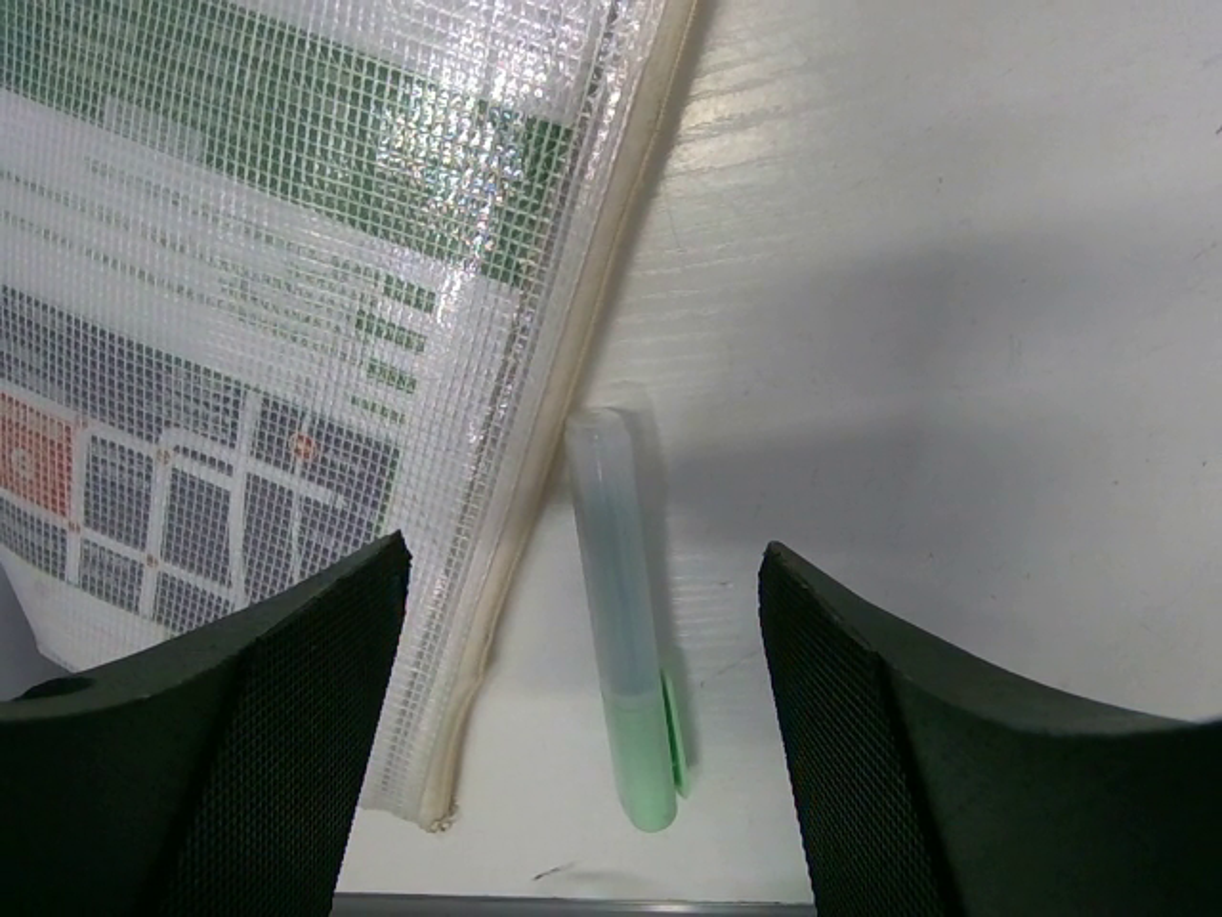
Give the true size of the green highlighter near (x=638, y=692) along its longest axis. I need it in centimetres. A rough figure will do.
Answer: 12 centimetres
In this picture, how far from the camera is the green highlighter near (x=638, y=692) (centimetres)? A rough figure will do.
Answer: 20 centimetres
